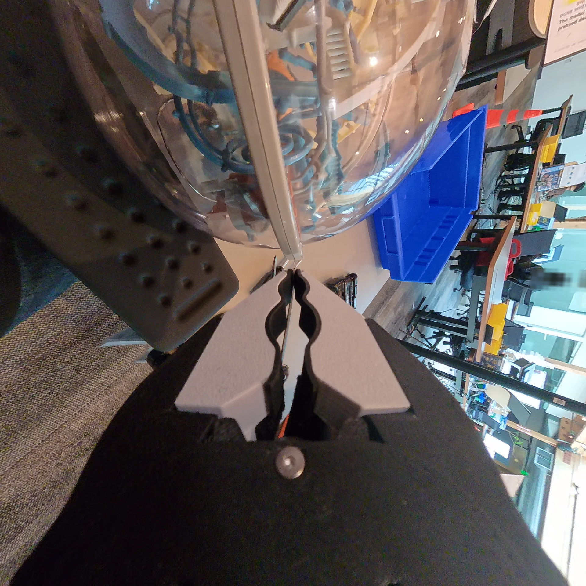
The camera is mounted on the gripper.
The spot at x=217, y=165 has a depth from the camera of 110mm.
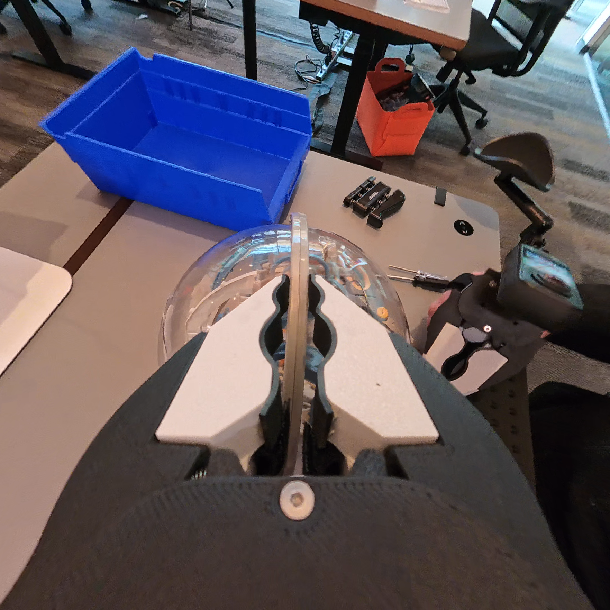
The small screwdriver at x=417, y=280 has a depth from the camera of 412mm.
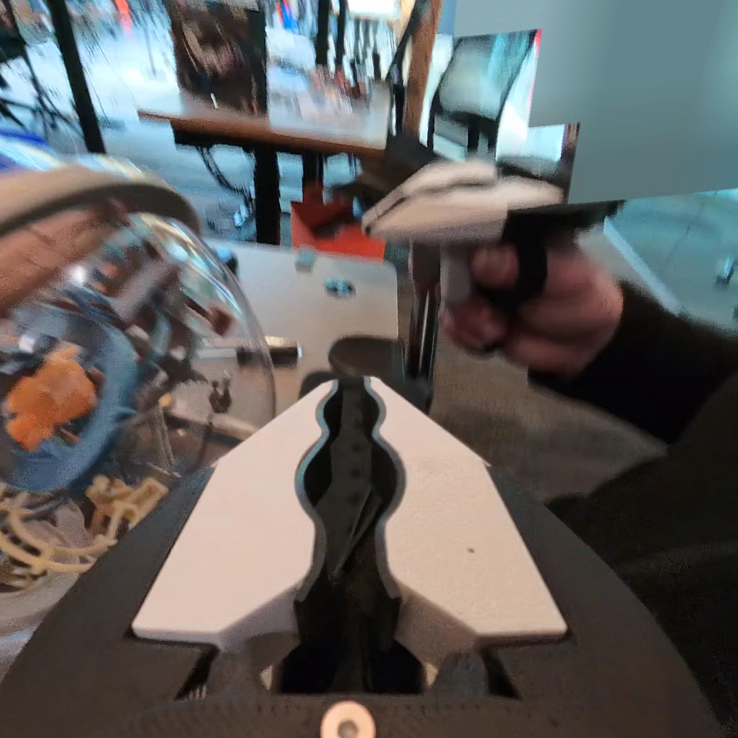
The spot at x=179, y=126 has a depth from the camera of 1521mm.
